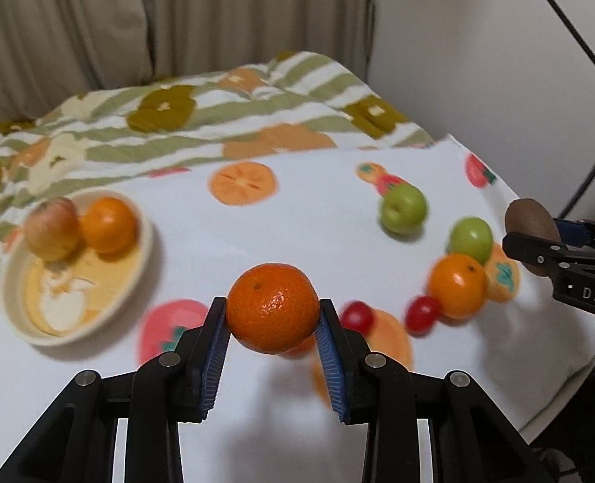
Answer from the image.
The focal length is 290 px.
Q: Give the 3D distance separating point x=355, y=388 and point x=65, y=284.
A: Roughly 11.7 inches
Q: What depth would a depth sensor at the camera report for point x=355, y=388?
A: Roughly 2.9 inches
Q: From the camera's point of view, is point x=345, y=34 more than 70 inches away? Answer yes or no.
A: No
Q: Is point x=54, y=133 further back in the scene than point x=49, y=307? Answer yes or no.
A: Yes
